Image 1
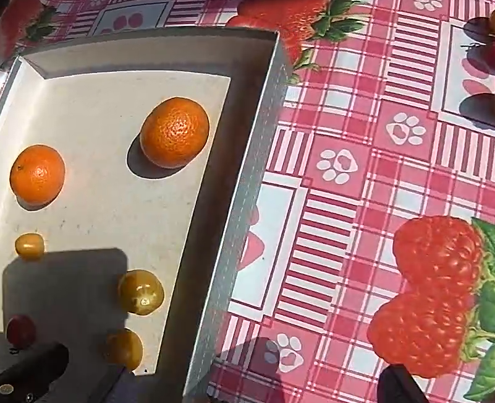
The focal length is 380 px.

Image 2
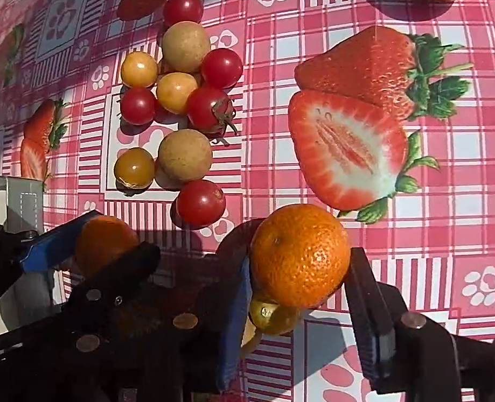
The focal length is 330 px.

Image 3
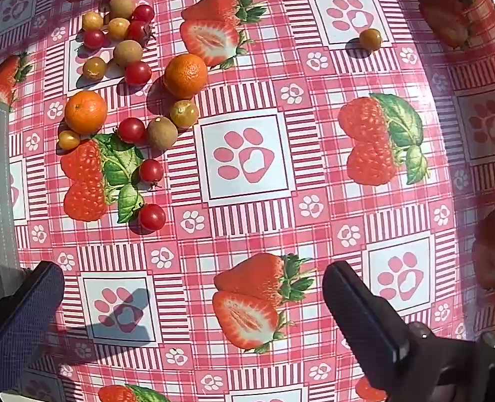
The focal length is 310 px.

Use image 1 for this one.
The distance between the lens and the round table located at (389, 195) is 18 centimeters.
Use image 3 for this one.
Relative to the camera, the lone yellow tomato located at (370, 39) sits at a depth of 23 centimeters.
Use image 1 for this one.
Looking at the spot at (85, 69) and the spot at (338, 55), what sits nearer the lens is the spot at (338, 55).
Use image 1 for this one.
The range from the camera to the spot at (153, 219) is 21 centimeters.
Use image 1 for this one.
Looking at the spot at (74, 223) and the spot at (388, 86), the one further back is the spot at (74, 223).
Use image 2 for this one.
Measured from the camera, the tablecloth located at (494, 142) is 11 centimeters away.
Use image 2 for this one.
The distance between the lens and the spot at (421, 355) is 6 centimeters.
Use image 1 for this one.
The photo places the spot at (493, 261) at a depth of 15 centimeters.
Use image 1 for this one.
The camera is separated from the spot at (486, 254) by 15 centimeters.
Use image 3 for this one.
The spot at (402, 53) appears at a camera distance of 25 centimeters.
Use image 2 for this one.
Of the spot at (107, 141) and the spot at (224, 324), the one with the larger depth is the spot at (107, 141).
